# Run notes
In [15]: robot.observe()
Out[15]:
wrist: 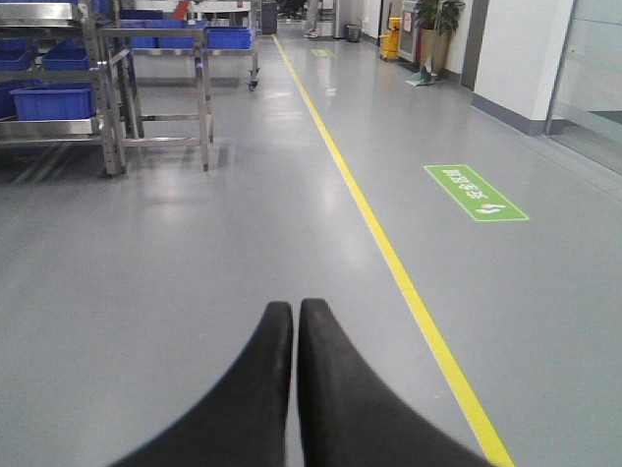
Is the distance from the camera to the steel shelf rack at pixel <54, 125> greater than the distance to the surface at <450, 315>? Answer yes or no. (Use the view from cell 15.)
Yes.
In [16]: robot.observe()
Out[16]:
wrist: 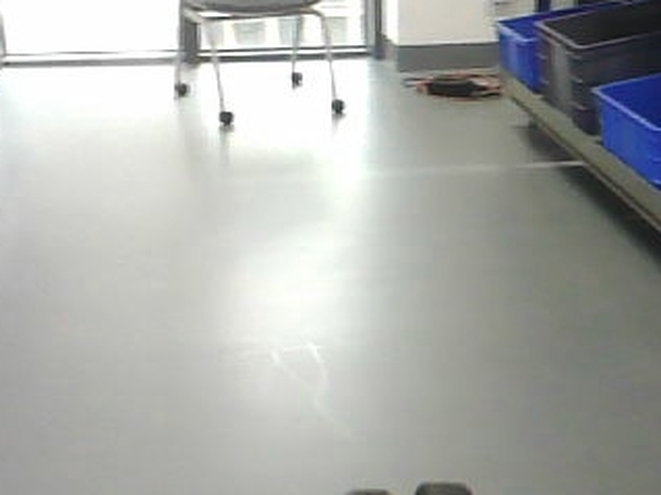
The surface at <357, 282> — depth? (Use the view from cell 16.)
About 2.45 metres.
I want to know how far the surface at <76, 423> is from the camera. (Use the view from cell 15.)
About 1.23 metres.
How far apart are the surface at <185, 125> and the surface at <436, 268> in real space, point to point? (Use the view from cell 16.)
About 1.52 metres.
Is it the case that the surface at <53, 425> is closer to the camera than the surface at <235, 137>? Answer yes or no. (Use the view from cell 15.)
Yes.
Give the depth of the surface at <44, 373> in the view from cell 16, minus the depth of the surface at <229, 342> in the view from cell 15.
0.59 metres.
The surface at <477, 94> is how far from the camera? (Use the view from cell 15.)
About 4.21 metres.
